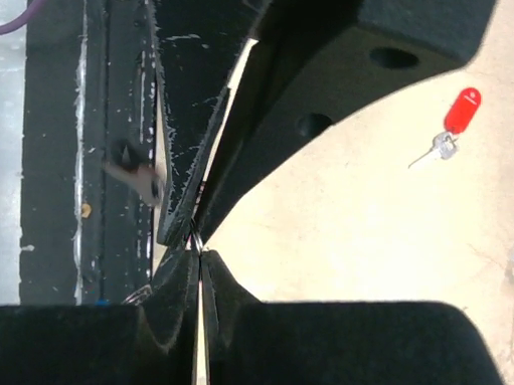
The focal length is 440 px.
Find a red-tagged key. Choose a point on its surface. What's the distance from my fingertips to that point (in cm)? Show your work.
Where the fingertips would meet: at (199, 261), depth: about 14.6 cm
Red-tagged key: at (467, 103), depth: about 41.8 cm
Forward = object depth - fingertip depth = 41.8 - 14.6 = 27.2 cm
Right of the fingertips: about 25.3 cm
Down from the fingertips: about -8.5 cm
Total distance = sqrt(forward^2 + right^2 + down^2) = sqrt(27.2^2 + 25.3^2 + (-8.5)^2) = 38.1 cm
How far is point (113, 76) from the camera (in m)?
0.383
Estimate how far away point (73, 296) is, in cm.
38.0
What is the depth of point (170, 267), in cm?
11.1
